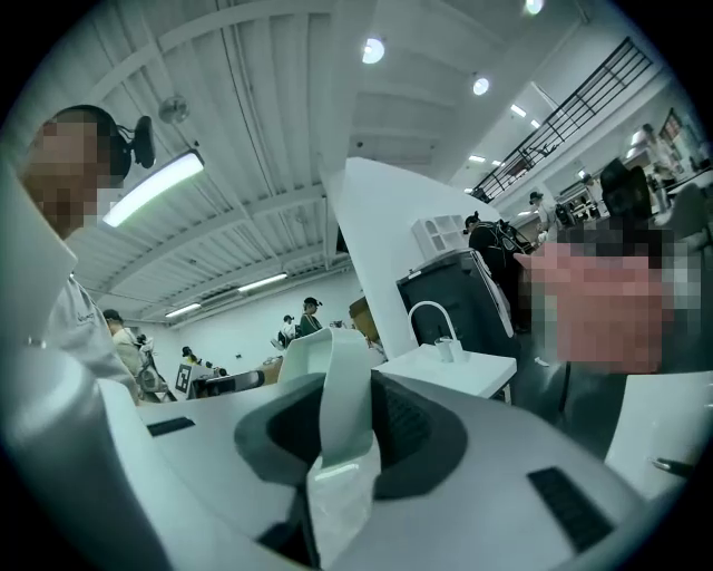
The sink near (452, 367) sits 68.1 centimeters from the camera.
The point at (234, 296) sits 379.8 centimeters from the camera.
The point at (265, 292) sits 408.6 centimeters from the camera.
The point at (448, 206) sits 272.7 centimeters from the camera.
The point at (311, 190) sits 192.2 centimeters from the camera.
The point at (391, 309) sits 136.6 centimeters from the camera.
